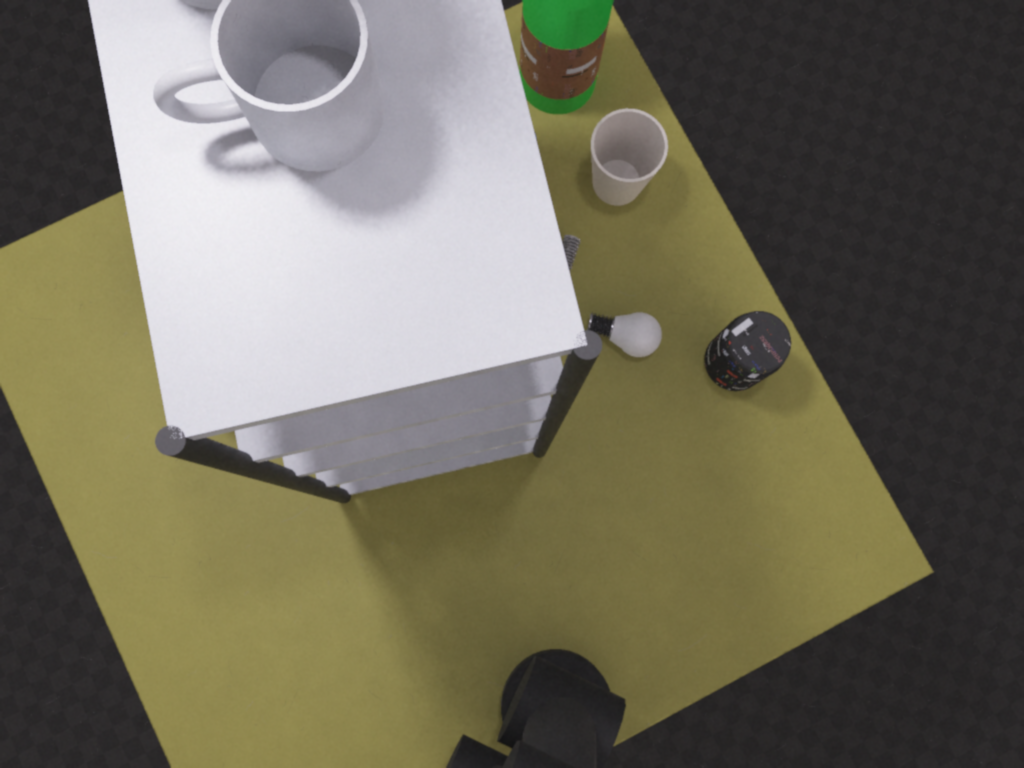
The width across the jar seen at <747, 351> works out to 2.5 inches.
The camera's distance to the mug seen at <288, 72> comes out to 21.3 inches.
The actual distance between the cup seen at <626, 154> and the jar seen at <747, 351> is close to 11.0 inches.
